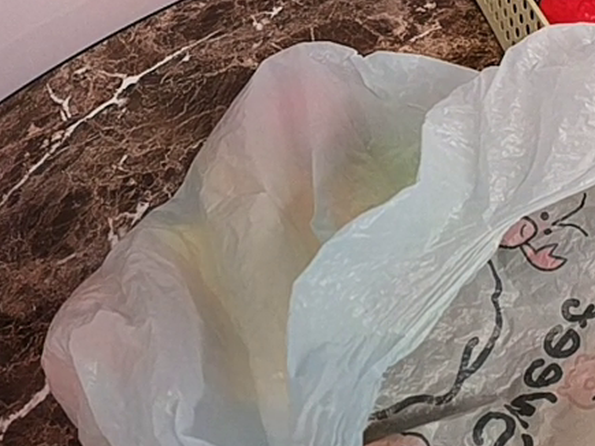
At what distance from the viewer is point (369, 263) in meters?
0.135

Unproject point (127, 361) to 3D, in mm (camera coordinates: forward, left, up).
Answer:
(218, 85, -69)

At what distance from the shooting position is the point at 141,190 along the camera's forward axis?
34.9 centimetres

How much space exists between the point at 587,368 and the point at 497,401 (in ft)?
0.199

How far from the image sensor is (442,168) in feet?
0.476

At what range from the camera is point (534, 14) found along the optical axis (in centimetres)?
31.8

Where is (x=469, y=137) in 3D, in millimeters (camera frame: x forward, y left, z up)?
(143, -55, 28)

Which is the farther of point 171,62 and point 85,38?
point 85,38

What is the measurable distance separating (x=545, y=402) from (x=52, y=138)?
1.442ft

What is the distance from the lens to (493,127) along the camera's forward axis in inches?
5.42

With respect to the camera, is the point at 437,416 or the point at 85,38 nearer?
the point at 437,416

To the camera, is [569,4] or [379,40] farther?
[379,40]

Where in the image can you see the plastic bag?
(487, 253)

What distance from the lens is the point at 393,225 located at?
0.458 feet

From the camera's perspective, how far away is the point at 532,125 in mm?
130

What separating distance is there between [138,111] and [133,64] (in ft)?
0.220

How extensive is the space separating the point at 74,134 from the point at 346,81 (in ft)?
0.826

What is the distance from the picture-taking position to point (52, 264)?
323 mm
